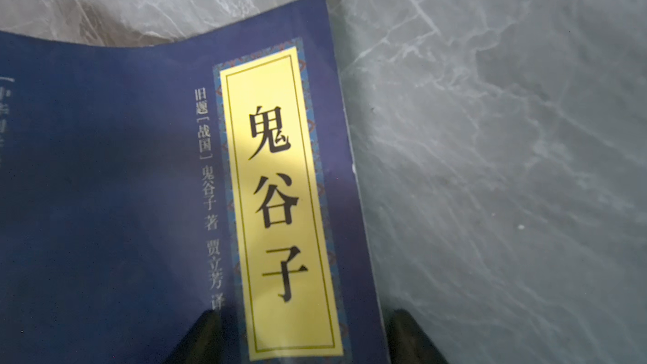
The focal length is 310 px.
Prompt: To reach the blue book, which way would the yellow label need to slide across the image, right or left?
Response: left

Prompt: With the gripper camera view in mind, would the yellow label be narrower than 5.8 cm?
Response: yes

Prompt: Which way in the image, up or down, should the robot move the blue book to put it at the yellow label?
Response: down

